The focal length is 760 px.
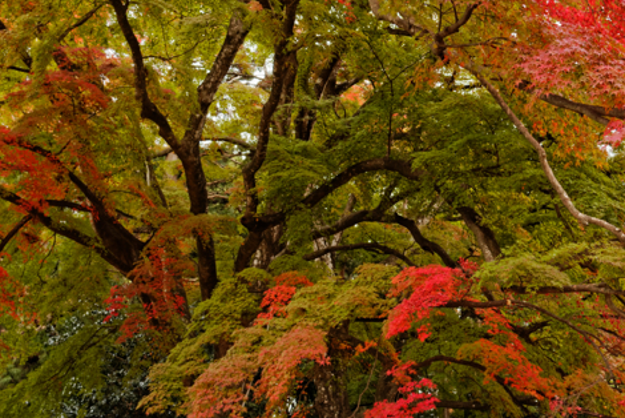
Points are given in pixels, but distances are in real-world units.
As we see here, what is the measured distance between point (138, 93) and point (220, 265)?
376 cm

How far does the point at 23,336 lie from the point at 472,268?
252 inches

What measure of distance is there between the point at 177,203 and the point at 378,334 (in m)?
4.99

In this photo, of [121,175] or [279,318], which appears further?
[121,175]

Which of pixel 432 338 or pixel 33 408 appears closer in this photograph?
pixel 432 338

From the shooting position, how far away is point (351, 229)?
39.0 ft

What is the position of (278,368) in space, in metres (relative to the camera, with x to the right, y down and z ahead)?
(-0.26, 1.30, 6.38)

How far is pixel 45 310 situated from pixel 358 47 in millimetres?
5310

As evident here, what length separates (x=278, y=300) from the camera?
25.9ft

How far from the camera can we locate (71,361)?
426 inches

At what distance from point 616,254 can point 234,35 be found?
455 centimetres

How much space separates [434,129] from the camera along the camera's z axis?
8.24 m

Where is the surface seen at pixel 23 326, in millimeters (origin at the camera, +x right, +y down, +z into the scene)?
(-3844, 1571, 10785)

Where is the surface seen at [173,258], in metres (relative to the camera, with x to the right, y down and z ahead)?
(-1.63, 0.59, 9.35)

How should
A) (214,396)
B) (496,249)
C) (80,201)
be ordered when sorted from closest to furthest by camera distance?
(214,396) → (496,249) → (80,201)

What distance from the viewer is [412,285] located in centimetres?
683

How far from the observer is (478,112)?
7.83 meters

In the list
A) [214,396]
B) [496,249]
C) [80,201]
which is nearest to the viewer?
[214,396]

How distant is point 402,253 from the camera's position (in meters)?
10.5

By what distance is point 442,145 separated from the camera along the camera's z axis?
27.0ft

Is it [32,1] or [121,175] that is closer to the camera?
[32,1]

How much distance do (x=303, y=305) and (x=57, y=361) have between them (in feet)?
16.3

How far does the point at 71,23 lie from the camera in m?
8.69
